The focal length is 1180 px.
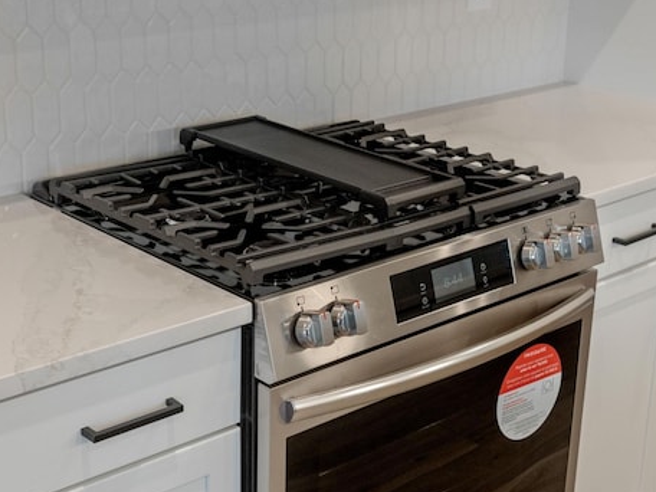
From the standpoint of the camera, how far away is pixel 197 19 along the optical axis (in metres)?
2.20

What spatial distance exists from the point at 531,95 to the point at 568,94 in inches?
4.2

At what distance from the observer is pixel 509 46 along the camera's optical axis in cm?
286

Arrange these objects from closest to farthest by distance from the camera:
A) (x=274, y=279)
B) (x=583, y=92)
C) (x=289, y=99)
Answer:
(x=274, y=279), (x=289, y=99), (x=583, y=92)

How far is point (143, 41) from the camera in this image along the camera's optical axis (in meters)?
2.13

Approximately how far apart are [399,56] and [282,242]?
3.18ft

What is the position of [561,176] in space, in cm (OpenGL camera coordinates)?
(42, 13, -214)

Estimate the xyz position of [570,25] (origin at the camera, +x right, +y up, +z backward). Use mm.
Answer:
(619, 564, -3002)

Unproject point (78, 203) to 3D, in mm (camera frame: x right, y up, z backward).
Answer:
(-416, 71, -1968)

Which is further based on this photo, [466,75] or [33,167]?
[466,75]

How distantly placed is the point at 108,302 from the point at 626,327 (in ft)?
3.93

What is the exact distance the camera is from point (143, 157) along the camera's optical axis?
7.24 ft

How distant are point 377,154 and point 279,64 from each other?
362mm

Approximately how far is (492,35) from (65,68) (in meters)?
1.16

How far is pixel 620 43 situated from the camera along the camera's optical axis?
2.90 metres

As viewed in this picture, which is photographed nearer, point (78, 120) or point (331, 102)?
point (78, 120)

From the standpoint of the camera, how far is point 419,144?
7.72 ft

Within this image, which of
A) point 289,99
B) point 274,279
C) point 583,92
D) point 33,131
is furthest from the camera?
point 583,92

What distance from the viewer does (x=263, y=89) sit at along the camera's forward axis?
236 centimetres

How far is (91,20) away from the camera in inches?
80.7

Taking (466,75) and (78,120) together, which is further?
(466,75)

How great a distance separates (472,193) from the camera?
2.09 metres

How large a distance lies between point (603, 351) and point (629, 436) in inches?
10.7
